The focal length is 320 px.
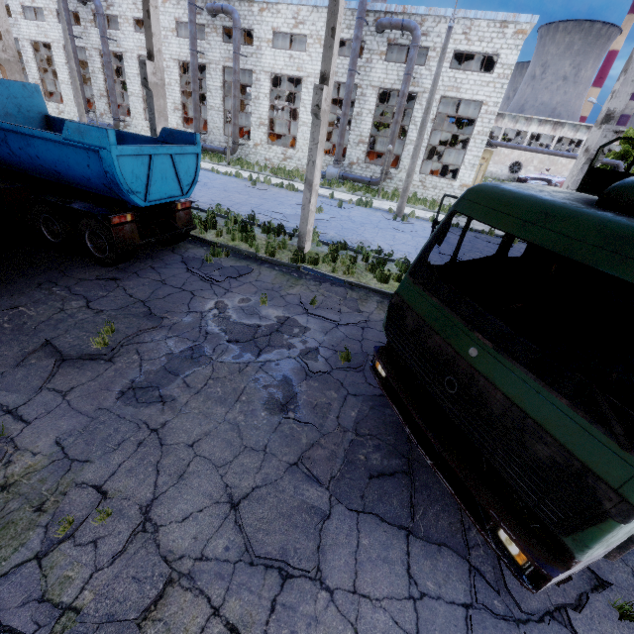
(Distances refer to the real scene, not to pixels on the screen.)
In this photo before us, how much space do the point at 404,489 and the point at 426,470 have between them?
55 centimetres

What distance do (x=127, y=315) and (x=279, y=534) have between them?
209 inches

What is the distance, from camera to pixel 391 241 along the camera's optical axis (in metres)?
14.2

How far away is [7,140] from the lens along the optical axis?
7.53 m

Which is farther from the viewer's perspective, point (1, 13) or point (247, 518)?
point (1, 13)

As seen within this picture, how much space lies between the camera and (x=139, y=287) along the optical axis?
7.65 metres

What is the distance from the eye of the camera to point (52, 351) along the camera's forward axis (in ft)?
17.9

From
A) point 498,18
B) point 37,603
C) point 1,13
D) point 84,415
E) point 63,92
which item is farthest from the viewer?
point 63,92

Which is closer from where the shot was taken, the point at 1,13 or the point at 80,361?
the point at 80,361

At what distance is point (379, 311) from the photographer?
8398 millimetres

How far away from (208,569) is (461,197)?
4825mm

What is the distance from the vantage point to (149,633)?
9.07ft

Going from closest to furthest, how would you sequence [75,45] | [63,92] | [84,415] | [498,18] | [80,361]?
[84,415] → [80,361] → [498,18] → [75,45] → [63,92]

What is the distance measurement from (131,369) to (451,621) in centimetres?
544

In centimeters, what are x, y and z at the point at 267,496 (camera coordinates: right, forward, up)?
(-60, 388, -220)

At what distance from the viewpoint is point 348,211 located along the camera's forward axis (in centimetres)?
1805

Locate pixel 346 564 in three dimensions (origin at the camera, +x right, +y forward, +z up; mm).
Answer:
(315, 3418, -2665)

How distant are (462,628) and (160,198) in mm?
9521

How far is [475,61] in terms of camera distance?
1224 inches

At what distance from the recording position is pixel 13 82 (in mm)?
9141

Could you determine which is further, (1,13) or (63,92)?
(63,92)

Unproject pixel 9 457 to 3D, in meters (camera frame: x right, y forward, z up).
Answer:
(-3.74, 3.85, -1.70)

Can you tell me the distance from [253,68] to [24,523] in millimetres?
31818
